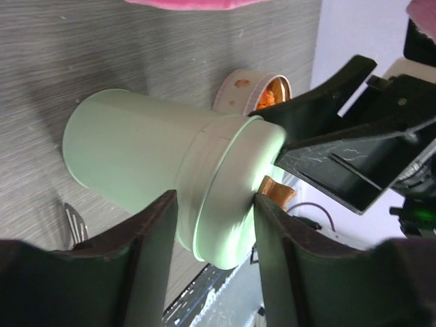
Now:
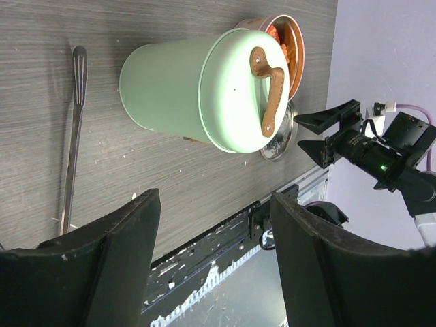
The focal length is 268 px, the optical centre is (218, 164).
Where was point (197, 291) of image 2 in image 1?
[199, 314]
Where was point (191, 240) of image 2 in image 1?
[190, 282]
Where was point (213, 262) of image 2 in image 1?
[210, 287]
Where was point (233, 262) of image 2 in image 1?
[226, 278]
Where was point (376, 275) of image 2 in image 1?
on the gripper
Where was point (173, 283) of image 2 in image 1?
[178, 319]
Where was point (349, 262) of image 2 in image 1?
on the gripper
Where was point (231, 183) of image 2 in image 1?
hidden
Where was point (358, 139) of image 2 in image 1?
hidden
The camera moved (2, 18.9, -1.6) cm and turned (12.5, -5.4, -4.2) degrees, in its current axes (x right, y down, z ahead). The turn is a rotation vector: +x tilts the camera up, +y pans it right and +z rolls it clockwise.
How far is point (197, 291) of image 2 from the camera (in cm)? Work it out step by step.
Same point in image 1: (199, 314)
Lens distortion: small
Without the rotation = (199, 314) rotated by (-12.5, 5.4, 4.2) degrees = (208, 401)
Parallax in y = 401 - 291 = 110 px
Pixels from centre = 401 - 164 = 237 px
Depth = (focal length × move down - pixels from centre × move ahead) / parallax = (268 × 18.9 - 237 × (-1.6)) / 110 = (5065.2 - (-379.2)) / 110 = 5444.4 / 110 = 49.5 cm
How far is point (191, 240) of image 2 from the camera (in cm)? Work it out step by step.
Same point in image 1: (190, 282)
Lens distortion: small
Without the rotation = (190, 282) rotated by (-12.5, 5.4, 4.2) degrees = (201, 357)
Parallax in y = 357 - 240 = 117 px
Pixels from centre = 357 - 164 = 193 px
Depth = (focal length × move down - pixels from centre × move ahead) / parallax = (268 × 18.9 - 193 × (-1.6)) / 117 = (5065.2 - (-308.8)) / 117 = 5374 / 117 = 45.9 cm
